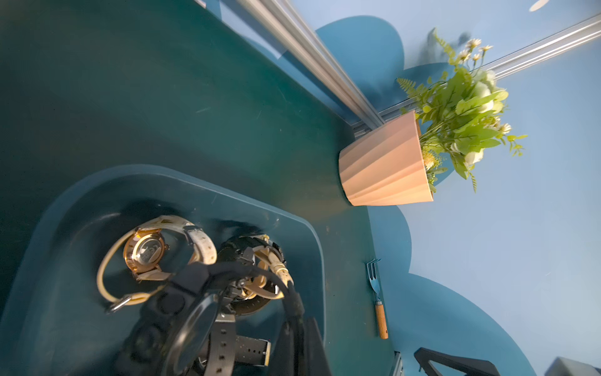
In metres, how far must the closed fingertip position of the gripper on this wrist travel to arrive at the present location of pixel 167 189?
0.12

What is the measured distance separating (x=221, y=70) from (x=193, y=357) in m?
0.28

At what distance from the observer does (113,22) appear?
17.6cm

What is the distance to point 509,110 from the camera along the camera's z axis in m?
0.53

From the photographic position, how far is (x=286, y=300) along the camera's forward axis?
0.320ft

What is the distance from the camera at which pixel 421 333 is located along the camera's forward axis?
63.7 centimetres

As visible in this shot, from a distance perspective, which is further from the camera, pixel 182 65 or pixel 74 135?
pixel 182 65

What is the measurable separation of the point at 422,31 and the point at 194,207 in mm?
486

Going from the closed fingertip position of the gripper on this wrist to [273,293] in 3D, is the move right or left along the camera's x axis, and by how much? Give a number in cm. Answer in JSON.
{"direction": "left", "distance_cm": 2.4}

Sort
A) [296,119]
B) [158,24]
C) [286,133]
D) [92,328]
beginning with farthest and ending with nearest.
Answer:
[296,119] → [286,133] → [158,24] → [92,328]

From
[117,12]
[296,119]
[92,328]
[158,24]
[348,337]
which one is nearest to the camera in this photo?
[92,328]

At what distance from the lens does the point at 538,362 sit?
510 millimetres

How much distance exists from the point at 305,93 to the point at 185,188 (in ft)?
1.18

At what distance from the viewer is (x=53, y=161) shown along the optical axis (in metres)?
0.14

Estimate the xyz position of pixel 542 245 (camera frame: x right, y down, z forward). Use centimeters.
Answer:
(59.1, 10.2, 50.3)

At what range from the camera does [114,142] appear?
163mm

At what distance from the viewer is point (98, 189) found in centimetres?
10.9

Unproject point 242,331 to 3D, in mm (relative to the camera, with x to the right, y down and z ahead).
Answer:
(-60, 133, 227)

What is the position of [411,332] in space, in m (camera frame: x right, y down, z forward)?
(0.354, 0.386, 0.651)

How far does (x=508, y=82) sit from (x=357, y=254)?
0.55 metres

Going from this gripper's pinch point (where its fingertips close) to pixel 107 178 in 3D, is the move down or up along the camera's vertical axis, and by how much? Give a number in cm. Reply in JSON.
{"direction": "up", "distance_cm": 6.1}

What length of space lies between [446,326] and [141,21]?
0.87m

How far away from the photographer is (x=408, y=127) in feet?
1.37

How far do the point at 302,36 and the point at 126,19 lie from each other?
194mm

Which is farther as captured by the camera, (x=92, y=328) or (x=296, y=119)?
(x=296, y=119)

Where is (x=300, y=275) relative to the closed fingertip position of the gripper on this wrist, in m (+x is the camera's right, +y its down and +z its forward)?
(0.004, 0.042, 0.178)
